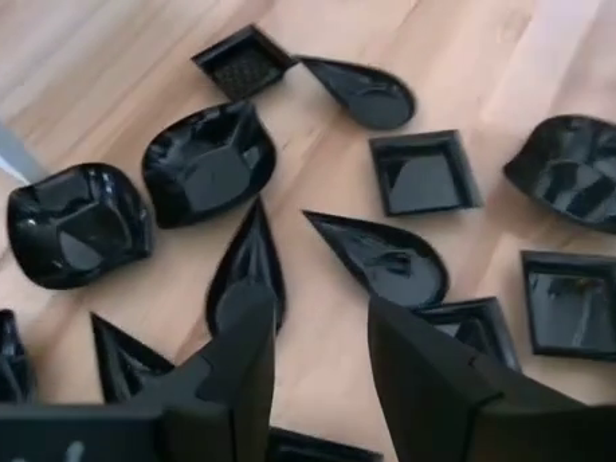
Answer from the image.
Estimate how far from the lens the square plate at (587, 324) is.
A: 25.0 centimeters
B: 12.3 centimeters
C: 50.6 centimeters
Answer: A
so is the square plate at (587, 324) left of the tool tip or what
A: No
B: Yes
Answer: A
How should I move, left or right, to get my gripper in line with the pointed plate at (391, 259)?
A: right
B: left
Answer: A
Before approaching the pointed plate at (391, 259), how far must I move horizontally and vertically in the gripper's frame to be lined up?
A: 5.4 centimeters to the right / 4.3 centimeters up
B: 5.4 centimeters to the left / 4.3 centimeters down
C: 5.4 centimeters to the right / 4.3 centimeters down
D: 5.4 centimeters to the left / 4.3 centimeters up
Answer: C
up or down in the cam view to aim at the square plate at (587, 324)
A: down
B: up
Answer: A
